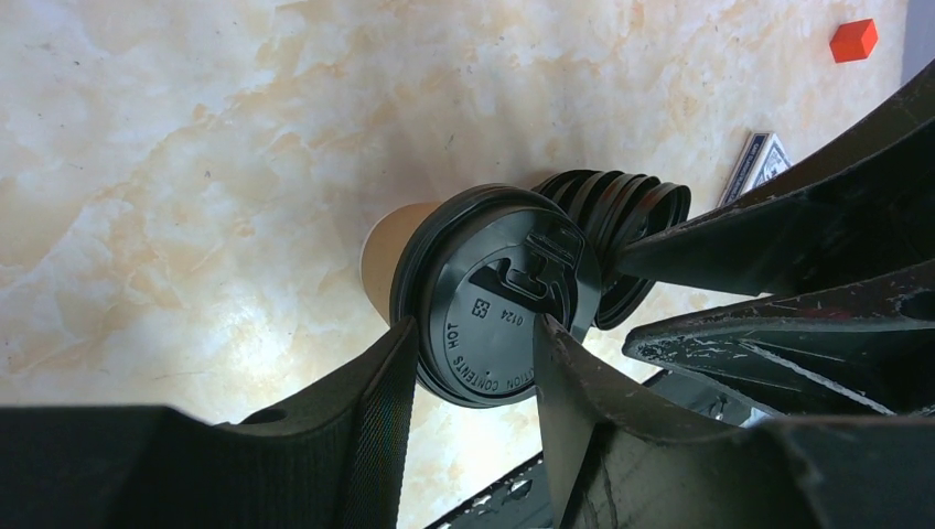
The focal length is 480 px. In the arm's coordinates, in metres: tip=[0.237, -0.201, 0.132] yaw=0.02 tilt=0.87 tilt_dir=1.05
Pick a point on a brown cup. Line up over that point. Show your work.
Brown cup: at (390, 234)
Spot straight below the gripper: (448, 313)
Gap right in the picture ≈ 0.007 m, after correcting for the viewing angle (in raw pixels, the point is left of the landing spot)
Gap up in the picture ≈ 0.022 m
Picture right, in the arm's axes = (cos(yaw), sin(yaw)) = (cos(0.02), sin(0.02)) = (1.000, 0.020)
Picture up, in the arm's axes = (-sin(yaw), cos(yaw)) = (-0.020, 1.000)
Move = gap right · picture right + gap up · picture up = 0.007 · (1.000, 0.020) + 0.022 · (-0.020, 1.000) = (0.007, 0.022) m
Target = tip + move = (0.237, -0.201) + (0.007, 0.022) = (0.244, -0.179) m
Length of the move = √(0.007² + 0.022²) = 0.023 m
Lined up already (within 0.02 m)? 0.023 ≥ 0.02, so no
